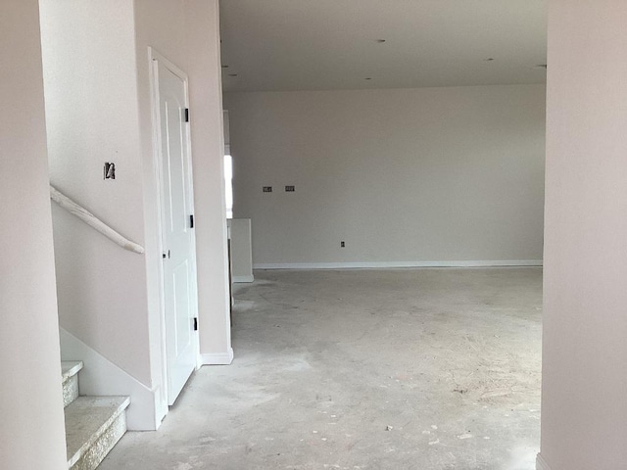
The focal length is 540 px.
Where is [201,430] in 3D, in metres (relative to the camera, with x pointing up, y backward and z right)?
(-1.06, -2.94, -0.61)

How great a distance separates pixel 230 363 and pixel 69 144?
2015 millimetres

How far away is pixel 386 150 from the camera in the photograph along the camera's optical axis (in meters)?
8.48

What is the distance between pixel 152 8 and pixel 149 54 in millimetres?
309

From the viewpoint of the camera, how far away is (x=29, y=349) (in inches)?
66.6

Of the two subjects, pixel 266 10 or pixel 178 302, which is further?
pixel 266 10

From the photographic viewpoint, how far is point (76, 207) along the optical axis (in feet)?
8.83

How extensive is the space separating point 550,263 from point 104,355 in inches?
88.1

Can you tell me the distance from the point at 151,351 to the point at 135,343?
3.6 inches

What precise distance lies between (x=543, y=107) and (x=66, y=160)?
7.67 meters

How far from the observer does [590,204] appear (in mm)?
1874

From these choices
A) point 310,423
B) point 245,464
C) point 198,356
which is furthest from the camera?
point 198,356

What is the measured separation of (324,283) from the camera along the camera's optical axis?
732 centimetres

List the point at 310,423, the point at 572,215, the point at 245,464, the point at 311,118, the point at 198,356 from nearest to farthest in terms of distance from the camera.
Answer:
the point at 572,215 < the point at 245,464 < the point at 310,423 < the point at 198,356 < the point at 311,118

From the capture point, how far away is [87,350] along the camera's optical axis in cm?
287

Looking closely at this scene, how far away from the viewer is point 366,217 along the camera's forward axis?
8562 millimetres

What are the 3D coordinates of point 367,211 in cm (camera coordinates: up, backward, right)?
(36, -856, 86)

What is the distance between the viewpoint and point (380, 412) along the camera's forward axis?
3.15 m

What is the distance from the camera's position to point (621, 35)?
167 cm

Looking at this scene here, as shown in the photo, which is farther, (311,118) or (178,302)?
(311,118)

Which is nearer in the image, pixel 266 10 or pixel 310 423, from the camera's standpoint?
pixel 310 423

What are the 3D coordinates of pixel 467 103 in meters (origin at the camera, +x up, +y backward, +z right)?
(2.03, -8.38, 2.38)

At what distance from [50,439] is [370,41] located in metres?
4.83
